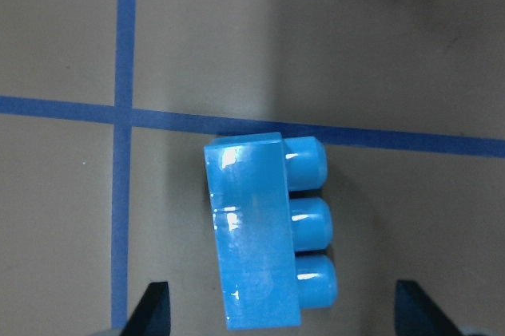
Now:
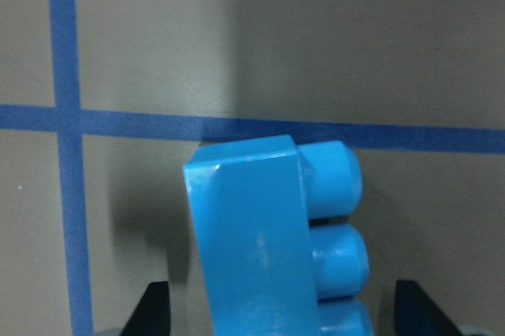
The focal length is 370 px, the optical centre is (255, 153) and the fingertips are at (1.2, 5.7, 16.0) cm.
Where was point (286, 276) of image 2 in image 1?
[272, 230]
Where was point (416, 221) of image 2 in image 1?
[372, 200]
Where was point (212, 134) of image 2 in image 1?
[224, 129]
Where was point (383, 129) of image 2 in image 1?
[348, 130]
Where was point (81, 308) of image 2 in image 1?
[119, 258]
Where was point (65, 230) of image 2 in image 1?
[113, 197]
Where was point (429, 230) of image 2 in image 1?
[382, 207]
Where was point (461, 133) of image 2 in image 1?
[404, 136]
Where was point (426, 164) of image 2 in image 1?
[379, 158]
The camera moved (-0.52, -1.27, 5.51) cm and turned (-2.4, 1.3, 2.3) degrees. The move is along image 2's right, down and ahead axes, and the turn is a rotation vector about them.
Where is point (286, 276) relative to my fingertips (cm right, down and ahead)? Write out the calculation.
In image 1: (272, 230)
Lens distortion: small
Without the rotation = (272, 230) rotated by (2.4, -1.3, -2.3) degrees = (266, 213)
Disparity in y = 213 - 276 = -63 px
Pixels from centre = 213 - 153 = 60 px
Depth = (focal length * move down - pixels from centre * move ahead) / disparity = (370 * (-1.27) - 60 * 5.51) / (-63) = (-469.9 - 330.6) / (-63) = -800.5 / (-63) = 12.7 cm
Right of the camera = (x - centre x) * depth / focal length = (286 - 255) * 12.7 / 370 = 1.1 cm
Down from the camera = (y - centre y) * depth / focal length = (276 - 153) * 12.7 / 370 = 4.2 cm
Offset = (right, down, depth) - fingertips = (1.1, 4.2, 12.7) - (1.2, 5.7, 16.0) = (-0.1, -1.5, -3.3) cm
Between the fingers? no
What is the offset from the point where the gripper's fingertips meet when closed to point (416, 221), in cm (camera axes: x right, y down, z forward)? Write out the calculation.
In image 1: (372, 200)
Lens distortion: small
Without the rotation = (372, 200) rotated by (2.4, -1.3, -2.3) degrees = (364, 180)
Disparity in x = 364 - 416 = -52 px
Pixels from centre = 364 - 255 = 109 px
Depth = (focal length * move right - pixels from centre * move ahead) / disparity = (370 * (-0.52) - 109 * 5.51) / (-52) = (-192.4 - 600.59) / (-52) = -792.99 / (-52) = 15.2 cm
Right of the camera = (x - centre x) * depth / focal length = (416 - 255) * 15.2 / 370 = 6.6 cm
Down from the camera = (y - centre y) * depth / focal length = (221 - 153) * 15.2 / 370 = 2.8 cm
Offset = (right, down, depth) - fingertips = (6.6, 2.8, 15.2) - (1.2, 5.7, 16.0) = (5.4, -2.9, -0.8) cm
Between the fingers? no
